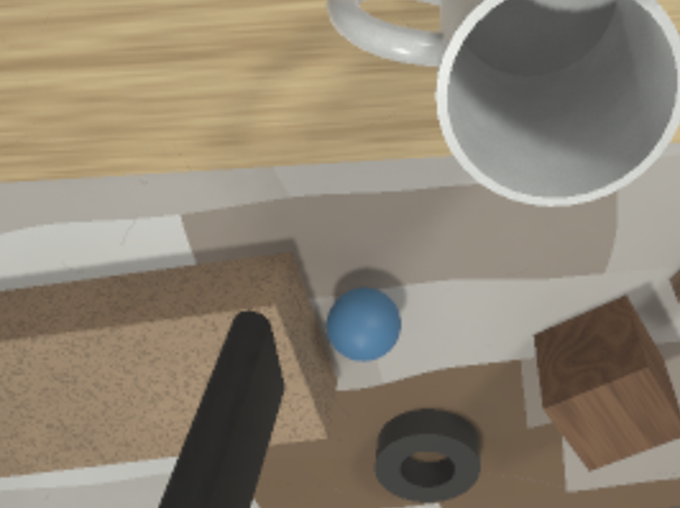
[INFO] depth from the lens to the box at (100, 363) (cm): 38.1
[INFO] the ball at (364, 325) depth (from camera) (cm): 36.3
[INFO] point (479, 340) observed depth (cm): 40.2
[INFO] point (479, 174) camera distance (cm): 22.9
